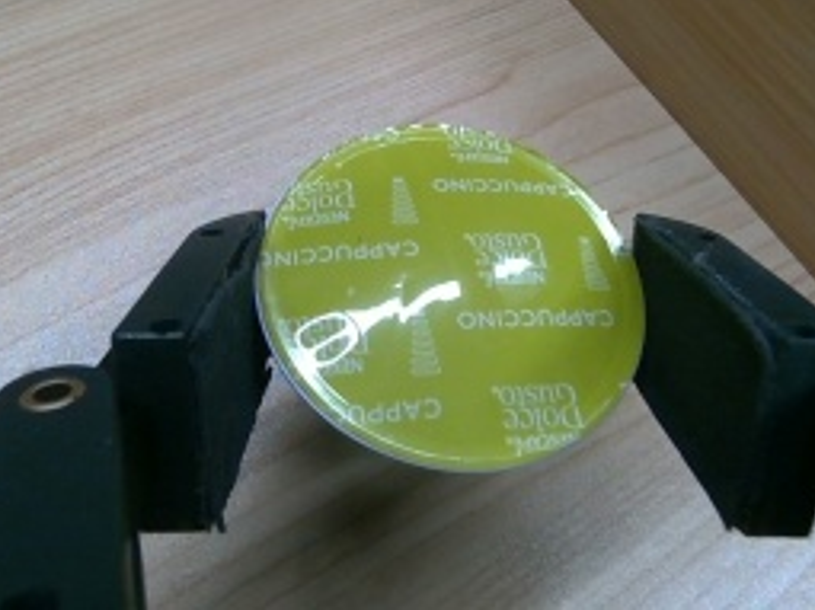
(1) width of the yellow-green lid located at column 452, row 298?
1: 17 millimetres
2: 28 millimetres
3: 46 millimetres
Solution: 3: 46 millimetres
